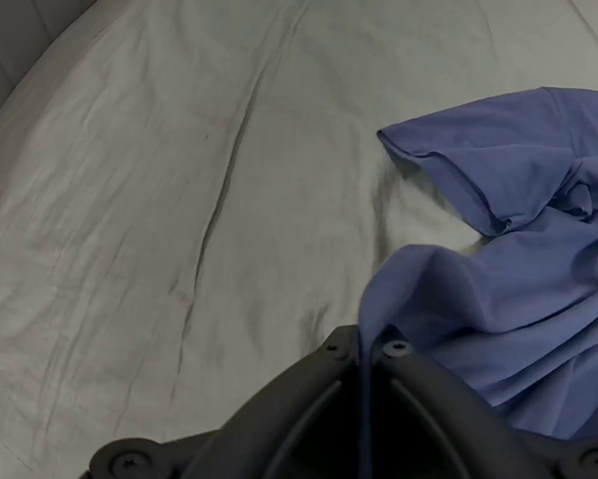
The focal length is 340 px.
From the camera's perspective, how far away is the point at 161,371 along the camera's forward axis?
0.226m

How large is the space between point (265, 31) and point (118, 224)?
0.307m

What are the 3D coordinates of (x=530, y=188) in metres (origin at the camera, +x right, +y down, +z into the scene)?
(0.180, -0.036, 0.218)

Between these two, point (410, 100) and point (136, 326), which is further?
point (410, 100)

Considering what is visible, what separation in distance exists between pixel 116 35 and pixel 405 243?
1.943 feet

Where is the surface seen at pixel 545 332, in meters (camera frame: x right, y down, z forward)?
(0.147, 0.064, 0.165)

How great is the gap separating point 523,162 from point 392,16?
0.301 metres

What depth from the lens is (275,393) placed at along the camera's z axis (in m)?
0.078

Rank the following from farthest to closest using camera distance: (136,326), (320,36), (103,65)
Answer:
1. (103,65)
2. (320,36)
3. (136,326)

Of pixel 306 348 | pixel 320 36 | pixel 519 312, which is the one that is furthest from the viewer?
pixel 320 36

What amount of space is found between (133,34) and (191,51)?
0.176 m

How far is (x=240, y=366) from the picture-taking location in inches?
8.68

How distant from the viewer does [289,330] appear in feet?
0.742

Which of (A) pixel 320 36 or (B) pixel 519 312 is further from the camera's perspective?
(A) pixel 320 36

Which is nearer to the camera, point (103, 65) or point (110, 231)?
point (110, 231)

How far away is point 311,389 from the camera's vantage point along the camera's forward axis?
0.079 metres

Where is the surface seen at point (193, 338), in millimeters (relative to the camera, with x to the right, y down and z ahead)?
(-77, 72, 233)

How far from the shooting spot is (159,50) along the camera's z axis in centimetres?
41.4

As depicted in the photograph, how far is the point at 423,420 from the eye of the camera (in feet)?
0.212

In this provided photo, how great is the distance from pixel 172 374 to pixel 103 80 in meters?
0.412

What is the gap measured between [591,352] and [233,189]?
304 mm

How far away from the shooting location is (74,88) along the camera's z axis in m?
0.414

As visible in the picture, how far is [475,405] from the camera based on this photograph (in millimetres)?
61
